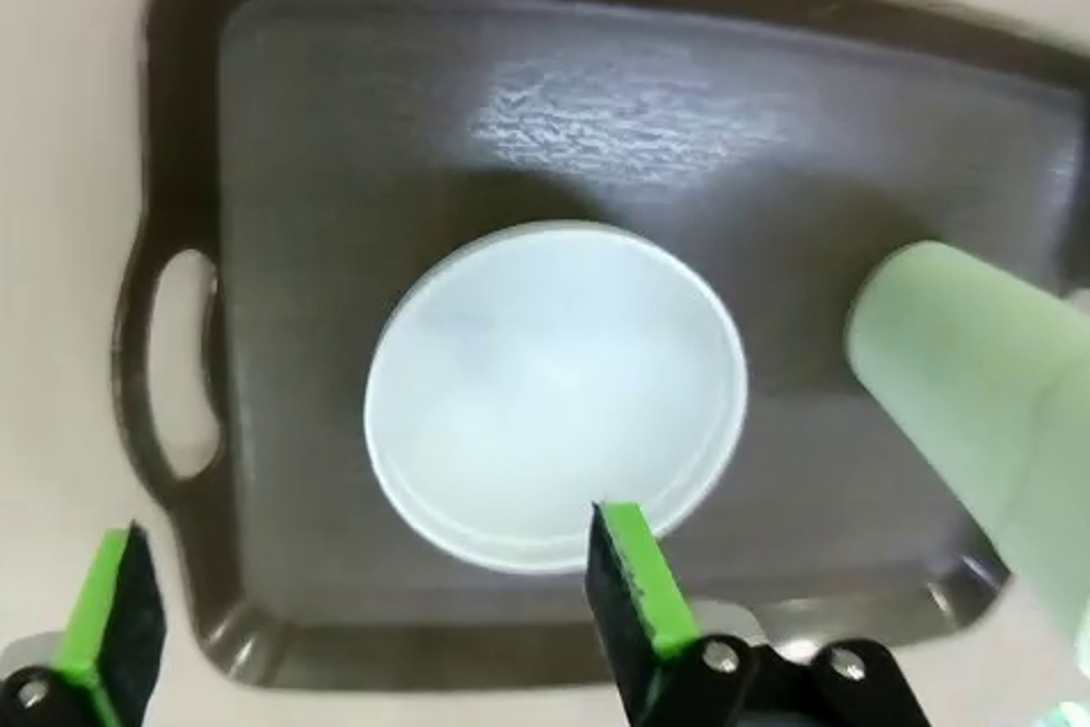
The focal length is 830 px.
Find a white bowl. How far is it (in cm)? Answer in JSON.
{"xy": [554, 396], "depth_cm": 28.7}
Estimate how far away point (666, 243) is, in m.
0.278
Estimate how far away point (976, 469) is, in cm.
20.6
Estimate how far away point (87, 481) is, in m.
0.307
